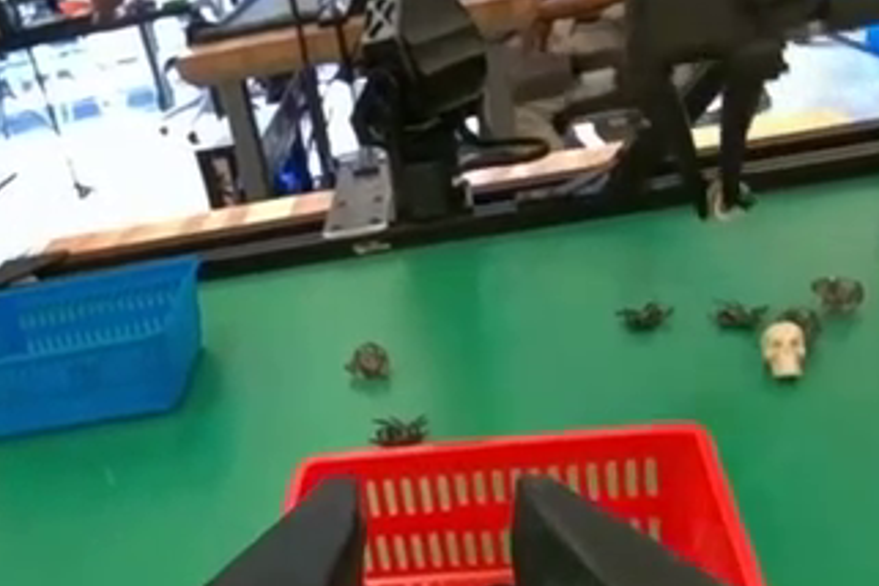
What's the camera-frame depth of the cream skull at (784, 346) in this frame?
437 mm
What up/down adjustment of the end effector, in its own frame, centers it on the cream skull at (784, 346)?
down 85 mm
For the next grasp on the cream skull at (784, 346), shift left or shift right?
right
